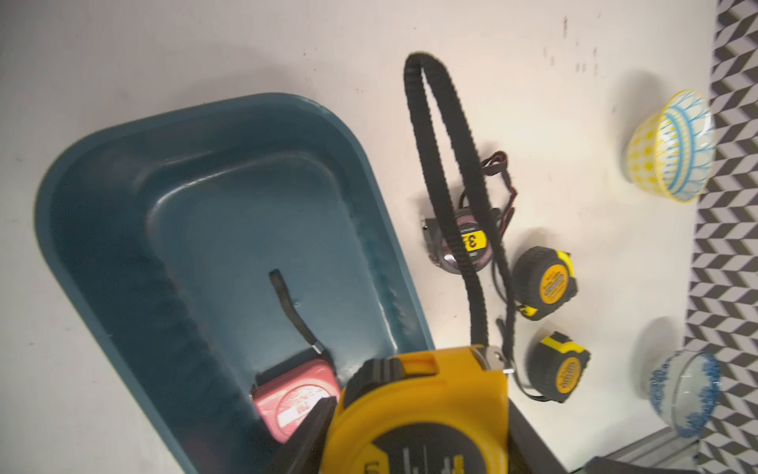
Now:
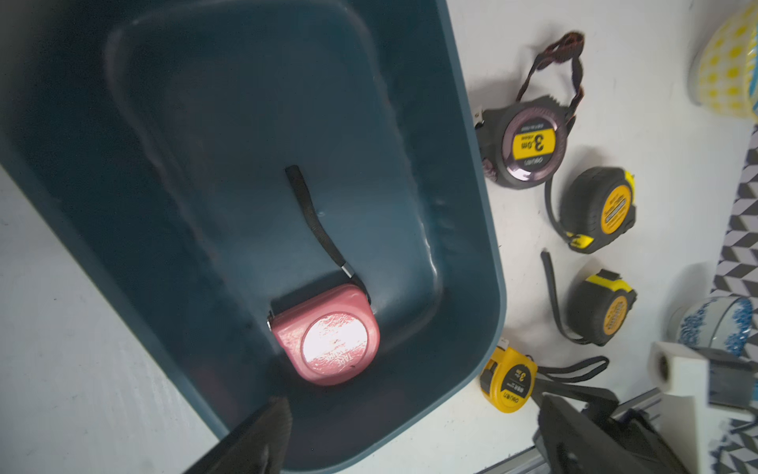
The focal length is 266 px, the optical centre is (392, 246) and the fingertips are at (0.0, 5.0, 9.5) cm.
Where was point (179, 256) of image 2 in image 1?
[184, 350]
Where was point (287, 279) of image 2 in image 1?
[269, 356]
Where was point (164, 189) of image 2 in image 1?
[177, 296]
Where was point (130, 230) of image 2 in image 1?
[150, 338]
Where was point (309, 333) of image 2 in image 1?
[283, 402]
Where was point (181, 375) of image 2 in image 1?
[177, 447]
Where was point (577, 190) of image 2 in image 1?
[519, 268]
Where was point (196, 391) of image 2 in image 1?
[188, 459]
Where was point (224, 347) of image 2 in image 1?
[213, 417]
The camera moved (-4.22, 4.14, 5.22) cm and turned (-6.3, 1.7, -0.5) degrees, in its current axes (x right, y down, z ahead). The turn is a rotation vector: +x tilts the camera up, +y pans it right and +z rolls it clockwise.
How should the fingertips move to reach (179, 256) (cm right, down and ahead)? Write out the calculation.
In image 1: (184, 350)
Lens distortion: small, but non-square pixels can throw off triangulation
Depth by eye ≈ 13.8 cm
Right of the camera ≈ -11.2 cm
Down from the camera ≈ 0.5 cm
From the fingertips = (right, down, depth) − fingertips = (-11.2, 0.5, 13.8) − (0.0, 5.0, 9.5) = (-11.2, -4.5, 4.3) cm
Between the fingers? no
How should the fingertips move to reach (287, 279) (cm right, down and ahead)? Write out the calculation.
In image 1: (269, 356)
Lens distortion: small, but non-square pixels can throw off triangulation
Depth by eye ≈ 18.1 cm
Right of the camera ≈ -7.2 cm
Down from the camera ≈ 2.1 cm
From the fingertips = (right, down, depth) − fingertips = (-7.2, 2.1, 18.1) − (0.0, 5.0, 9.5) = (-7.2, -2.9, 8.6) cm
Between the fingers? no
